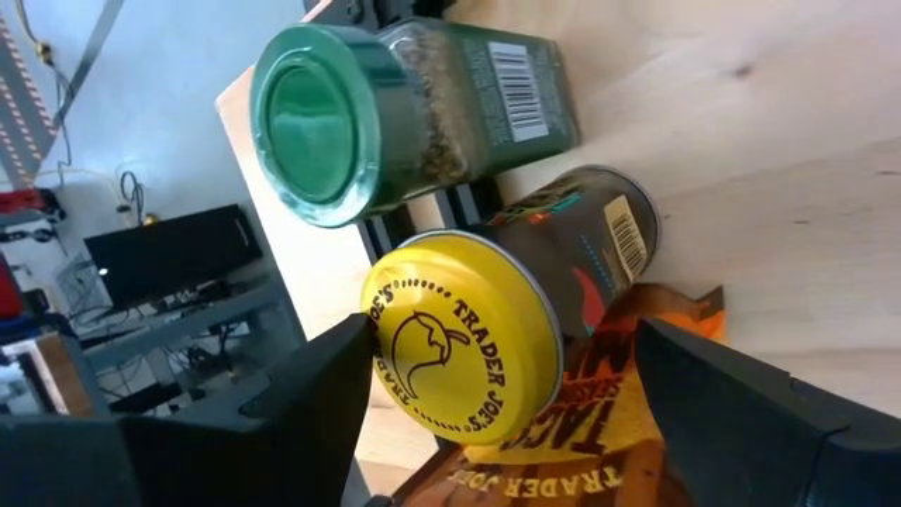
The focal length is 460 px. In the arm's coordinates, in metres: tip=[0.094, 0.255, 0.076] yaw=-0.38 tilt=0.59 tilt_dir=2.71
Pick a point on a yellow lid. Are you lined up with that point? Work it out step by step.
Yellow lid: pixel (465, 338)
Where the gripper would land: (496, 337)
Offset right in the picture ~ 0.004 m
Offset up in the picture ~ 0.009 m
Picture right, in the arm's axes = (cos(yaw), sin(yaw)) = (cos(-0.38), sin(-0.38)) = (0.929, -0.371)
Picture up, in the arm's axes = (-sin(yaw), cos(yaw)) = (0.371, 0.929)
Move = offset right * picture right + offset up * picture up = 0.004 * (0.929, -0.371) + 0.009 * (0.371, 0.929) = (0.007, 0.007) m
New position = tip + move = (0.094, 0.255) + (0.007, 0.007) = (0.101, 0.262) m
Distance to move = sqrt(0.007**2 + 0.007**2) = 0.010 m
Lined up (within 0.02 m)? 0.010 < 0.02, so yes
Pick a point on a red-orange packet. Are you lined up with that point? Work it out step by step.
Red-orange packet: pixel (606, 409)
Where the gripper would land: (496, 337)
Offset right in the picture ~ 0.023 m
Offset up in the picture ~ -0.024 m
Picture right, in the arm's axes = (cos(yaw), sin(yaw)) = (cos(-0.38), sin(-0.38)) = (0.929, -0.371)
Picture up, in the arm's axes = (-sin(yaw), cos(yaw)) = (0.371, 0.929)
Move = offset right * picture right + offset up * picture up = 0.023 * (0.929, -0.371) + (-0.024) * (0.371, 0.929) = (0.012, -0.031) m
New position = tip + move = (0.094, 0.255) + (0.012, -0.031) = (0.106, 0.224) m
Distance to move = sqrt(0.012**2 + (-0.031)**2) = 0.033 m
Lined up (within 0.02 m)? 0.033 >= 0.02, so no
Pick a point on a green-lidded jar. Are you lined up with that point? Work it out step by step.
Green-lidded jar: pixel (380, 120)
Where the gripper would land: (496, 337)
Offset right in the picture ~ -0.019 m
Offset up in the picture ~ 0.050 m
Picture right, in the arm's axes = (cos(yaw), sin(yaw)) = (cos(-0.38), sin(-0.38)) = (0.929, -0.371)
Picture up, in the arm's axes = (-sin(yaw), cos(yaw)) = (0.371, 0.929)
Move = offset right * picture right + offset up * picture up = -0.019 * (0.929, -0.371) + 0.050 * (0.371, 0.929) = (0.001, 0.053) m
New position = tip + move = (0.094, 0.255) + (0.001, 0.053) = (0.095, 0.308) m
Distance to move = sqrt(0.001**2 + 0.053**2) = 0.053 m
Lined up (within 0.02 m)? 0.053 >= 0.02, so no
